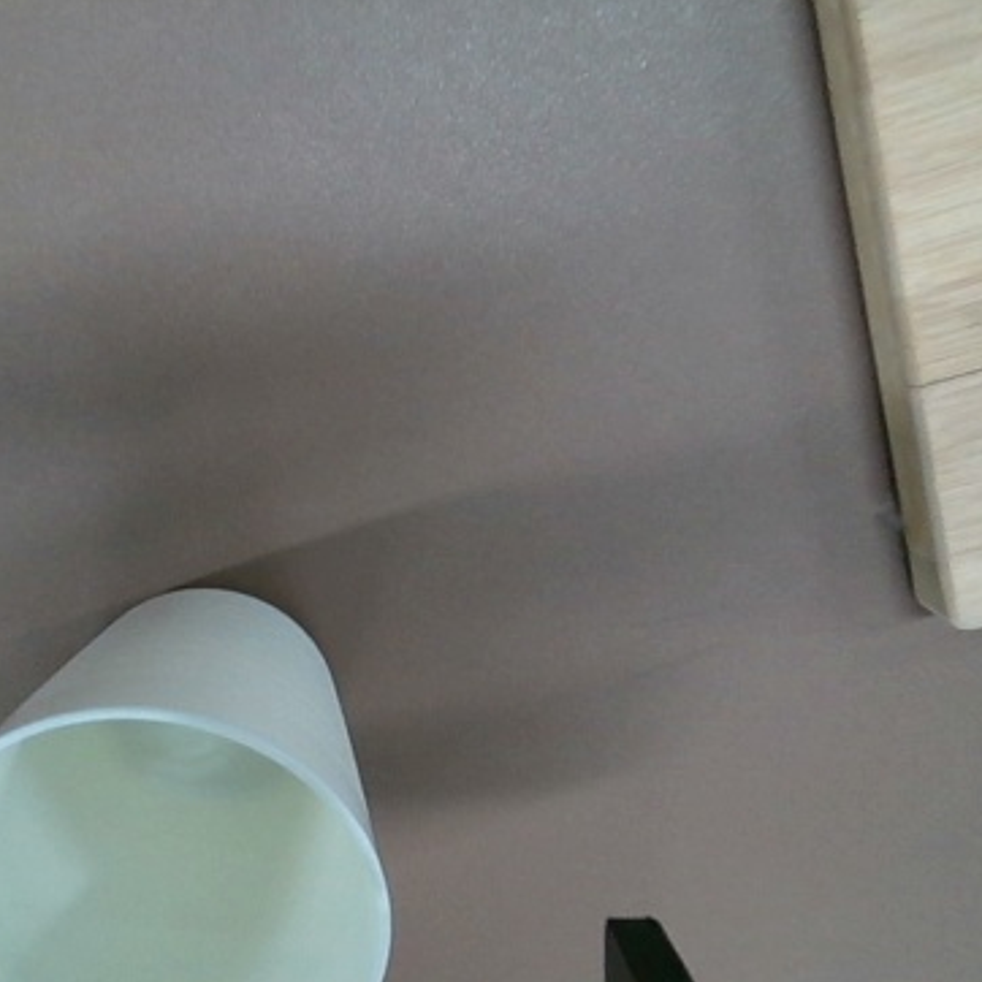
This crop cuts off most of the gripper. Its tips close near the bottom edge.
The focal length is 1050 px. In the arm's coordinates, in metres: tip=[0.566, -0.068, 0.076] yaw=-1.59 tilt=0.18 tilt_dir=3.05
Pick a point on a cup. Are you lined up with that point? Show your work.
Cup: at (153, 891)
Going straight down, the gripper lands at: (317, 716)
Error right in the image ≈ -0.034 m
Error up in the image ≈ -0.023 m
Image right, in the arm's axes = (cos(yaw), sin(yaw)) = (cos(-1.59), sin(-1.59)) = (-0.019, -1.000)
Image up, in the arm's axes = (-sin(yaw), cos(yaw)) = (1.000, -0.019)
Move = error right × image right + error up × image up = -0.034 × (-0.019, -1.000) + (-0.023) × (1.000, -0.019) = (-0.022, 0.034) m
New position = tip + move = (0.566, -0.068) + (-0.022, 0.034) = (0.544, -0.034) m
Length of the move = √((-0.022)² + 0.034²) = 0.040 m
Lined up (within 0.02 m)? 0.040 ≥ 0.02, so no
